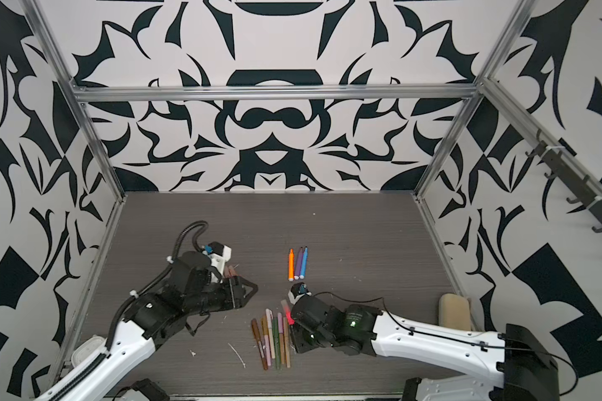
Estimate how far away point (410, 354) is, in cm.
51.4
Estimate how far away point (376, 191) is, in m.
1.281
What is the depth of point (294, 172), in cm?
121.5
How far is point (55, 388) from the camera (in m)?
0.432
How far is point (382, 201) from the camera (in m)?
1.251
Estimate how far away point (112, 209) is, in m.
1.252
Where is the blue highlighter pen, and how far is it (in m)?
(305, 258), 1.029 m
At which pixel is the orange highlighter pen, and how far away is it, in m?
(291, 253), 1.046 m
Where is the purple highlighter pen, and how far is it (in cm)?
(298, 264), 101.6 cm
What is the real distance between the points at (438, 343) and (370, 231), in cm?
66.3
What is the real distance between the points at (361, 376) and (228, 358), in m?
0.345
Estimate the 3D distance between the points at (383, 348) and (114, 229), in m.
1.002
